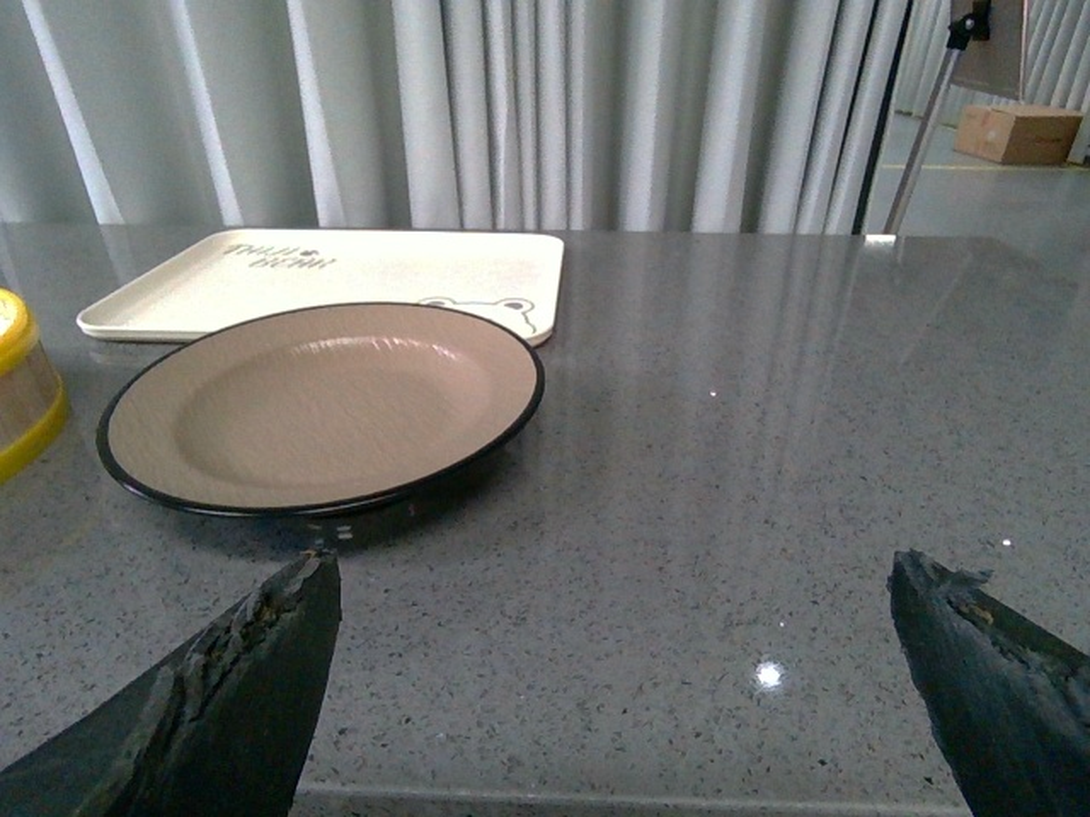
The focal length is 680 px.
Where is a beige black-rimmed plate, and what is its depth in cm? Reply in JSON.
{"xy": [324, 409], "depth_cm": 39.0}
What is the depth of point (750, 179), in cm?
78.8
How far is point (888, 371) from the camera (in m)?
0.484
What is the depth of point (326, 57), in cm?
71.3
